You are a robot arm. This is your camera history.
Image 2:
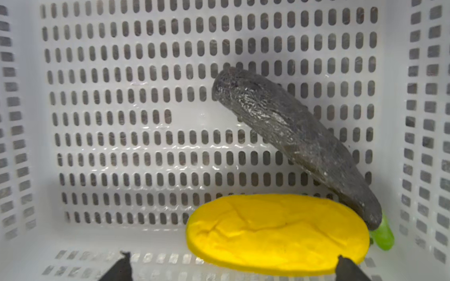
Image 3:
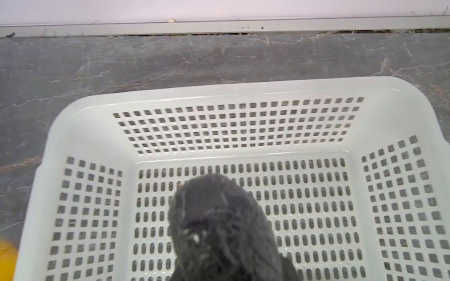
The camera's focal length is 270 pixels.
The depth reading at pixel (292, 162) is 32.9cm.
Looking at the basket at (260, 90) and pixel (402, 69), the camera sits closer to the basket at (260, 90).
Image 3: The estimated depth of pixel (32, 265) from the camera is 22.1cm.
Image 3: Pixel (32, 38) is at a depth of 41.7cm.
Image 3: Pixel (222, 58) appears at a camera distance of 38.0cm.
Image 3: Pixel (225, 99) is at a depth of 25.2cm.
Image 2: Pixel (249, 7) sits 18.8cm from the camera.
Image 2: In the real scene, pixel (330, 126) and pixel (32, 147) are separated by 23.7cm, point to point.
